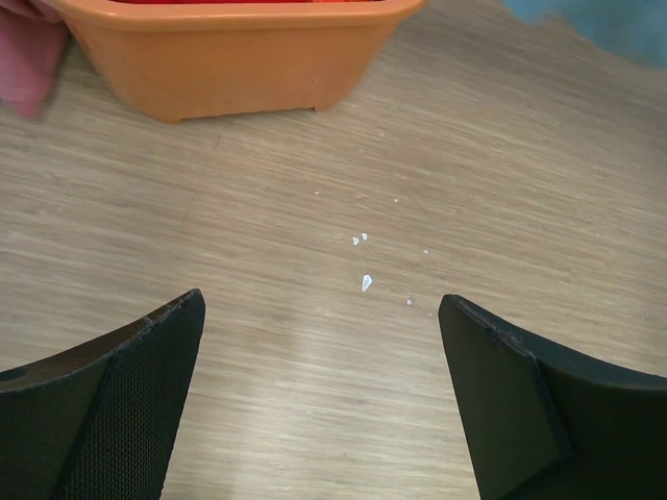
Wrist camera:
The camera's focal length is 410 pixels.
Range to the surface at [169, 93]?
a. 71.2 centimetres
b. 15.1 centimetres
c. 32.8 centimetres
c
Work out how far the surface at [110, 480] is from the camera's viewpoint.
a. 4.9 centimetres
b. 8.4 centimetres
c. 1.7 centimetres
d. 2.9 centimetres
b
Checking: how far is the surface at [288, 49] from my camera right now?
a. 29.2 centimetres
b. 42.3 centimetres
a
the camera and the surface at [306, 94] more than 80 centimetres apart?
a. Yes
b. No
b
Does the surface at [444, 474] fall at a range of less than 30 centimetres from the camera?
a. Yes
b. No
b
